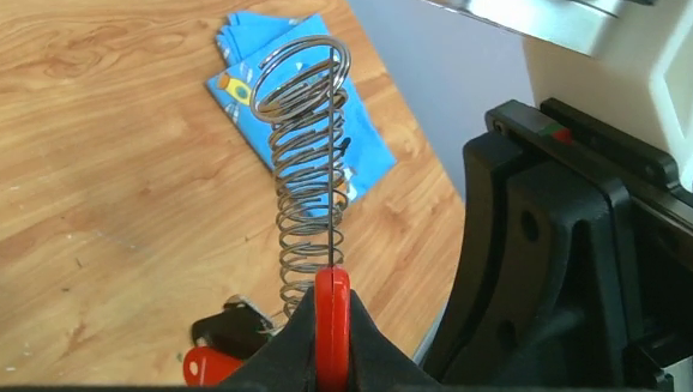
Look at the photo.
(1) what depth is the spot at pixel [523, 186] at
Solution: 0.120 m
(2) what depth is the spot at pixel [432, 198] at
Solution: 0.650 m
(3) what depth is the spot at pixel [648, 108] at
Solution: 0.110 m
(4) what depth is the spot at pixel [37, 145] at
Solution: 0.318 m
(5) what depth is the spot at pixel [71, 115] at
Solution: 0.342 m
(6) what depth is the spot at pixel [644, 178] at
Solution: 0.115 m
